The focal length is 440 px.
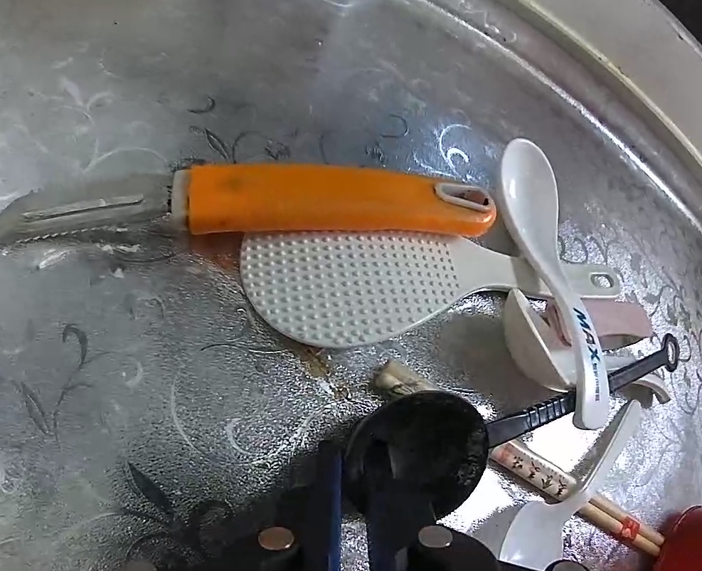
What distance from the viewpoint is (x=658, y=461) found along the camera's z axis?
18.4cm

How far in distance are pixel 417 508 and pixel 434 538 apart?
13 mm

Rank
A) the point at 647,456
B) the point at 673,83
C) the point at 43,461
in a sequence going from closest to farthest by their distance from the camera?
1. the point at 43,461
2. the point at 647,456
3. the point at 673,83

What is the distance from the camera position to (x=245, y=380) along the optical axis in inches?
5.11

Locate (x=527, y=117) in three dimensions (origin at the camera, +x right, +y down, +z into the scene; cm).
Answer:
(11.9, -11.8, 26.8)

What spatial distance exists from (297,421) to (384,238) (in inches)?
2.75

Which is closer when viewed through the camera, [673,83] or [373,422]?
[373,422]

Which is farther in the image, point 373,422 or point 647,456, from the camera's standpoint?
point 647,456

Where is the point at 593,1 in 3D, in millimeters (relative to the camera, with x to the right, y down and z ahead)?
(186, -229, 251)

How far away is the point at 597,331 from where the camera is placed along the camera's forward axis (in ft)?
0.600

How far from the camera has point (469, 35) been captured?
29.6 centimetres

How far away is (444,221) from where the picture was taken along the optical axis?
6.10 inches

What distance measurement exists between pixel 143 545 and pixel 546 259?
0.622 feet

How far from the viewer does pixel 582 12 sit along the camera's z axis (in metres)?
0.262

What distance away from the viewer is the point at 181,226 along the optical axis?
130mm

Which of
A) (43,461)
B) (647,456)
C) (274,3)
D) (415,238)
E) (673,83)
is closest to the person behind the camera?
(43,461)

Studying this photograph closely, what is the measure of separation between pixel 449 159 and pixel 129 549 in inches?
8.32

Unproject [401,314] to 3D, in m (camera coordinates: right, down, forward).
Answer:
(0.017, 0.009, 0.144)

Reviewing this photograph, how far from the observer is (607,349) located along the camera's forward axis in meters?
0.194

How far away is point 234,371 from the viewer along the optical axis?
0.130 metres

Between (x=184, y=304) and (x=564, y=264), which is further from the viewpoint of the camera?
(x=564, y=264)

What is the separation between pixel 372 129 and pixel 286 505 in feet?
0.554

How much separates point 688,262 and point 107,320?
402 mm
